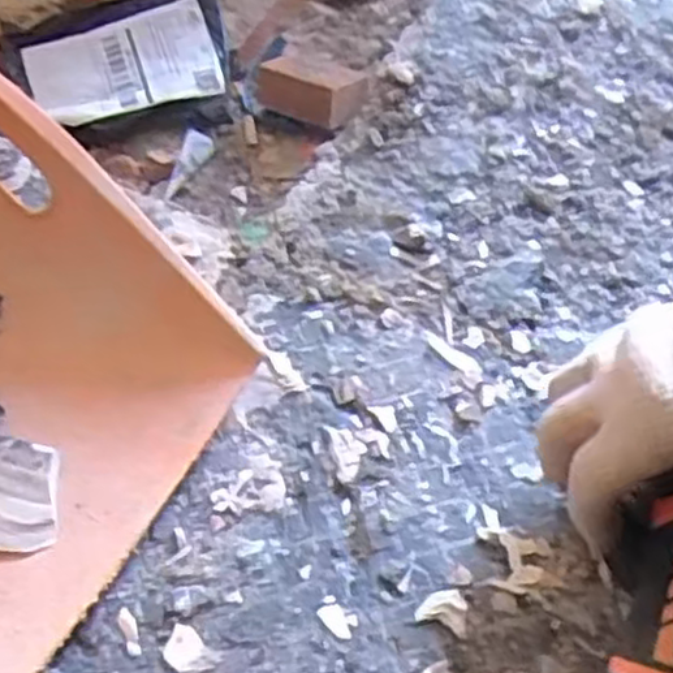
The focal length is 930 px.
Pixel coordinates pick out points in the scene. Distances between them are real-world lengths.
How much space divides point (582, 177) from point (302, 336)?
0.780 ft

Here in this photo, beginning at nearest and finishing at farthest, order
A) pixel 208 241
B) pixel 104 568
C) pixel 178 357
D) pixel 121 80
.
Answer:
pixel 104 568, pixel 178 357, pixel 208 241, pixel 121 80

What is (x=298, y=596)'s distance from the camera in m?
0.49

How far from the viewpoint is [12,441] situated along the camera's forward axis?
49.6 cm

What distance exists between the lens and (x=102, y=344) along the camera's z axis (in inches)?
21.37

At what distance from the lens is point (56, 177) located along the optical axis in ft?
1.73

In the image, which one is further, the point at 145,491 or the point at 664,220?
the point at 664,220

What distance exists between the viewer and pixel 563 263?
2.004 feet

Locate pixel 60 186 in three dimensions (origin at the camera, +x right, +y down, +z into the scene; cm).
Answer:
(-16.2, -8.8, 53.0)

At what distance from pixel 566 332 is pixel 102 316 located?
0.28m

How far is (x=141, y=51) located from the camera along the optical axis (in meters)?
0.73

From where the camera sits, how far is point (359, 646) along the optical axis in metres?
0.48

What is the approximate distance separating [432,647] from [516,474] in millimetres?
109

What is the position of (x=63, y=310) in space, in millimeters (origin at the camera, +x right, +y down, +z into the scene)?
(-165, -16, 549)

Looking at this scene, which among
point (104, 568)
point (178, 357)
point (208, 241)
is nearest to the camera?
point (104, 568)

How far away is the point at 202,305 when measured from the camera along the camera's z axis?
20.59 inches

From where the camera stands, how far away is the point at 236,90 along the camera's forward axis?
29.20 inches

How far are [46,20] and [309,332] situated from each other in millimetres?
397

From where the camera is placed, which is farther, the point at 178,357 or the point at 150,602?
the point at 178,357

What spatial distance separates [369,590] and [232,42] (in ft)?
1.49

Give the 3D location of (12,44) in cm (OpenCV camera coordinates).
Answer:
(-26.6, -24.0, 73.7)

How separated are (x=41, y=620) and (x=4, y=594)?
26 millimetres
